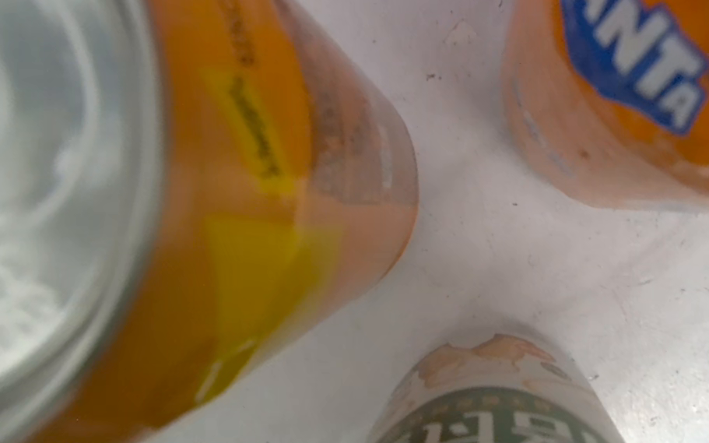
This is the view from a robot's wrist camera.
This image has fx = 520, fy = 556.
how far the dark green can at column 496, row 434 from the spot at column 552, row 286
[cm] Between the dark green can at column 496, row 434 and the spot at column 552, row 286, the distance is 7.7 cm.
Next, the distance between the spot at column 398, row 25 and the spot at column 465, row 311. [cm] As the crow flies, the spot at column 398, row 25 to the spot at column 465, row 311 is 7.9 cm.
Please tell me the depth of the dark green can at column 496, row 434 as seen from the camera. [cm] The dark green can at column 496, row 434 appears at a camera distance of 7.6 cm.
